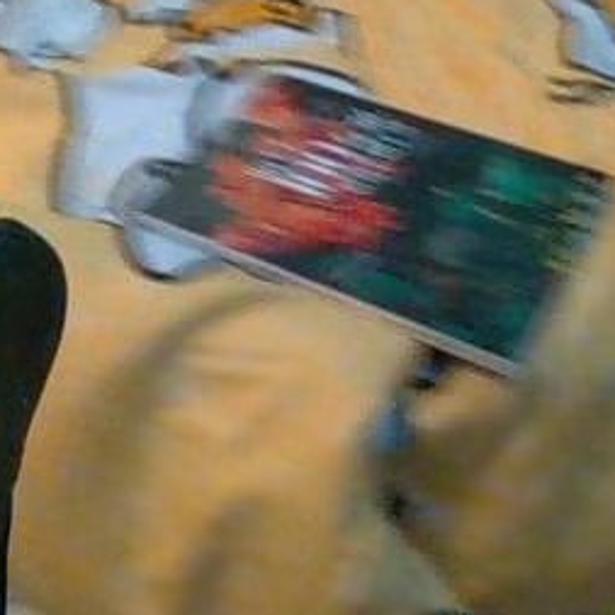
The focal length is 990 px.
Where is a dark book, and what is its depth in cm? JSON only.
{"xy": [377, 202], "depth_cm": 48.0}
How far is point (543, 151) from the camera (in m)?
0.513
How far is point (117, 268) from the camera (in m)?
0.418
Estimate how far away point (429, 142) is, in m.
0.517
